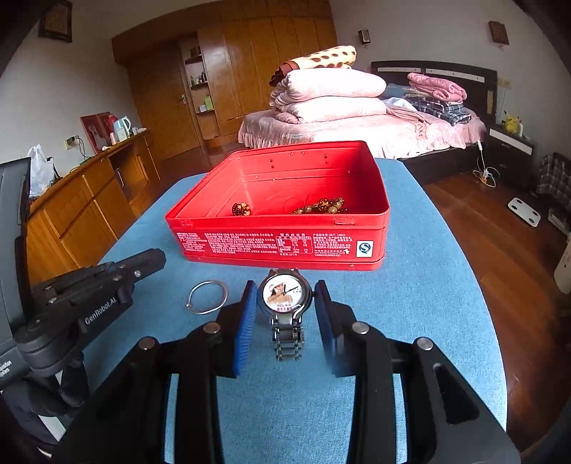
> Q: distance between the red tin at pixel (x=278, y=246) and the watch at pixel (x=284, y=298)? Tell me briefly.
Just about 0.10 m.
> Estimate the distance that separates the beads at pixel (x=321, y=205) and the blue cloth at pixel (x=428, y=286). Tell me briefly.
About 0.16 m, straight-line.
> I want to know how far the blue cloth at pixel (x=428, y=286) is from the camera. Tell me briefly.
About 0.18 m.
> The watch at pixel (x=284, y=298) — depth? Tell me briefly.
Around 0.12 m.
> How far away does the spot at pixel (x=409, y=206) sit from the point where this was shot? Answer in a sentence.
Its depth is about 0.29 m.
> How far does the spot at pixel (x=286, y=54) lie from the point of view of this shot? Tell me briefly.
Close to 2.66 m.
